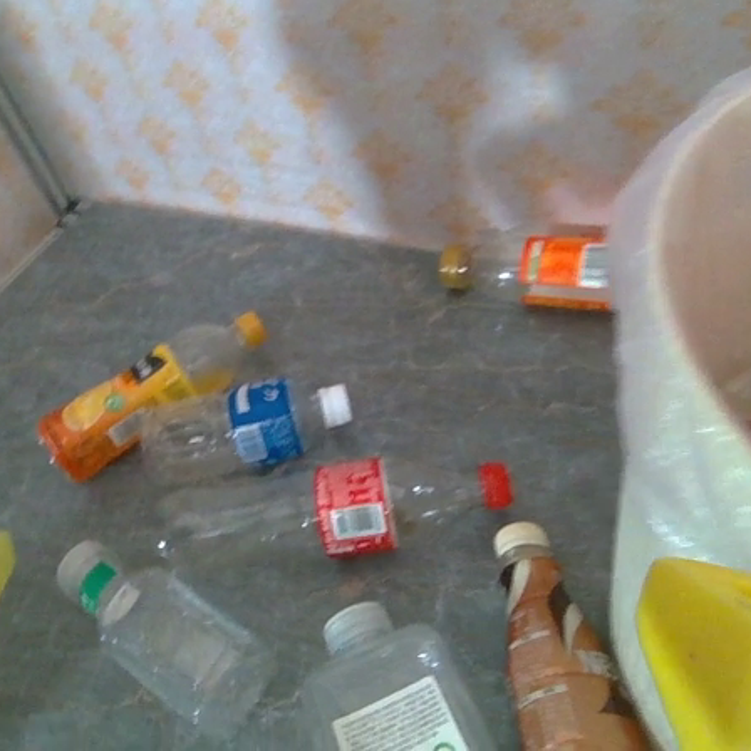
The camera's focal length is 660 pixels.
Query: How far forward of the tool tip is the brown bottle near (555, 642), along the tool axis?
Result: 0.173 metres
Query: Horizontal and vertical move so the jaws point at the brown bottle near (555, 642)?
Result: right 0.130 metres; down 0.222 metres
